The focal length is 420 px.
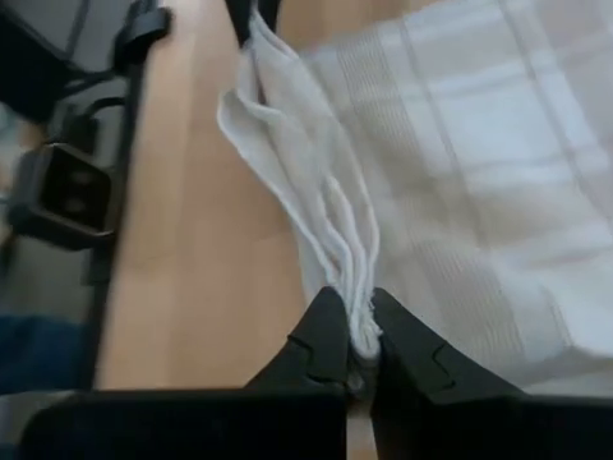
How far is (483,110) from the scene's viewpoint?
0.168m

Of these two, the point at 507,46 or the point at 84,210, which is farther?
the point at 84,210

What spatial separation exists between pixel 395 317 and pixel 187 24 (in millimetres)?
300

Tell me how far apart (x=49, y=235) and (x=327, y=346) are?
0.682 ft

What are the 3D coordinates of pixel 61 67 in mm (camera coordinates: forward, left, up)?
(2138, 1249, 834)

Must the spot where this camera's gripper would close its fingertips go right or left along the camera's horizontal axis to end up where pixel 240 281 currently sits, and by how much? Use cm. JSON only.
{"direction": "left", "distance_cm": 4.5}

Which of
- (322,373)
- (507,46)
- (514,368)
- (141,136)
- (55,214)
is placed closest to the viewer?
(322,373)

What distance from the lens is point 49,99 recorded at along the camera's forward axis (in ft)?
6.914

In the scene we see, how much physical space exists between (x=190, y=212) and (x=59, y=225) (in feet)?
0.219

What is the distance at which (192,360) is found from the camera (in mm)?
192

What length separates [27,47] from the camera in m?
2.001

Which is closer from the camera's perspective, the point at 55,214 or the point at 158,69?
the point at 55,214

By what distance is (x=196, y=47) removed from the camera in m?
0.290

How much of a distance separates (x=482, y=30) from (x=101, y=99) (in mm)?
249

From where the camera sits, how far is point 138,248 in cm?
23.8

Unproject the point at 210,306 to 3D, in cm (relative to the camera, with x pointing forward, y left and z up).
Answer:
(19.9, 4.6, -3.6)

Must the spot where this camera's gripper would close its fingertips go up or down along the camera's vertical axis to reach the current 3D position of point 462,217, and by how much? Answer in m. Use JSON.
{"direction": "up", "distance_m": 0.023}

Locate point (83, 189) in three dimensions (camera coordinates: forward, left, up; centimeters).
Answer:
(23.3, 12.4, 2.2)

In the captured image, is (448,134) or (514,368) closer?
(514,368)

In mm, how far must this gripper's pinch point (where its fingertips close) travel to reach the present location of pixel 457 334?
45

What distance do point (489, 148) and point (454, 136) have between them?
15mm

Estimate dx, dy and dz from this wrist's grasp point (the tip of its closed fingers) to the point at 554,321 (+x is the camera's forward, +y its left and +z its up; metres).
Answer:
(0.014, -0.062, -0.009)

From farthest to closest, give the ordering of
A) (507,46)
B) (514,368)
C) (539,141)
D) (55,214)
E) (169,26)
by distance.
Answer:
1. (169,26)
2. (55,214)
3. (507,46)
4. (539,141)
5. (514,368)

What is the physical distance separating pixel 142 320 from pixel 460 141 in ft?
0.577

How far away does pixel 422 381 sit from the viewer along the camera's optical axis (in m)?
0.061

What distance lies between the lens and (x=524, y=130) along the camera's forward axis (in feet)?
0.521

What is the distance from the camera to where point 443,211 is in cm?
15.4
